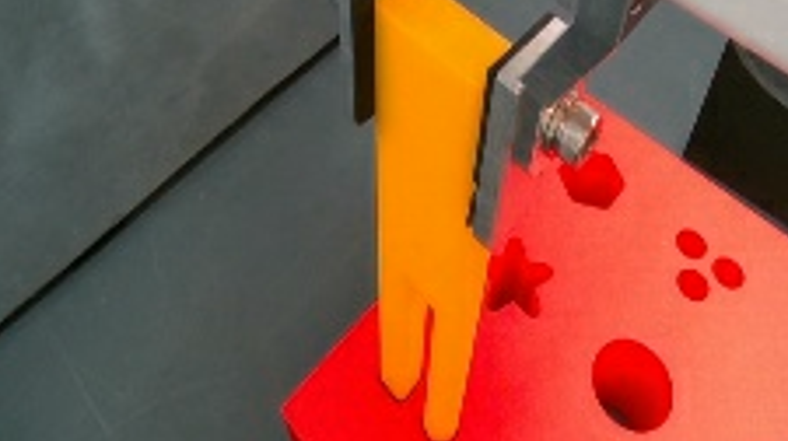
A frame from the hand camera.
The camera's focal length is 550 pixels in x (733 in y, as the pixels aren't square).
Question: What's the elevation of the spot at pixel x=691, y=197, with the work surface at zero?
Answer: 0.049 metres

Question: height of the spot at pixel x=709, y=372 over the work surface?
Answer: 0.049 metres

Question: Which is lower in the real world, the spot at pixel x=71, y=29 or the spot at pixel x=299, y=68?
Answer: the spot at pixel x=299, y=68

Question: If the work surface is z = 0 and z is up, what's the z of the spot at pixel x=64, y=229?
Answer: 0.017 metres

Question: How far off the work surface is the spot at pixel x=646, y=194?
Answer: 0.049 metres

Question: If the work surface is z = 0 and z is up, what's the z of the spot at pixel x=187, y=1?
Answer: 0.058 metres

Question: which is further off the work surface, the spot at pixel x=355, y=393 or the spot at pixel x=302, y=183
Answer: the spot at pixel x=355, y=393

